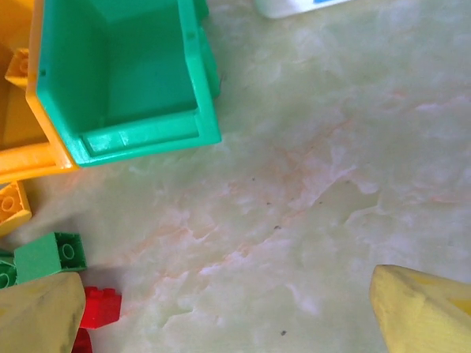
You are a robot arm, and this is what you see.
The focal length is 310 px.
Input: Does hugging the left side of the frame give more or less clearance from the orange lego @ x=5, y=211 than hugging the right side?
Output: less
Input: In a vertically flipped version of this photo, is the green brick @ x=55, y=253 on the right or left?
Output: left
